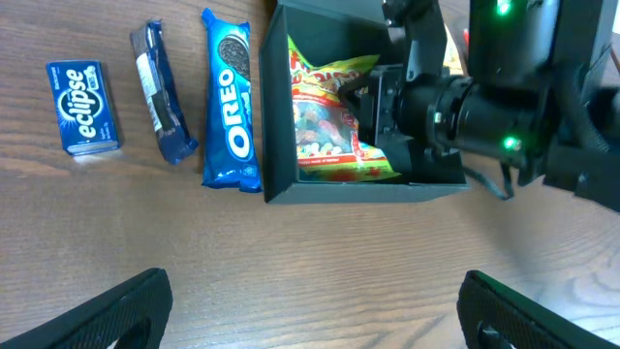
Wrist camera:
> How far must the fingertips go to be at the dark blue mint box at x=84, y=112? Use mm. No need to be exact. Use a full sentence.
The gap between the jaw tips and the dark blue mint box at x=84, y=112 is about 261 mm.
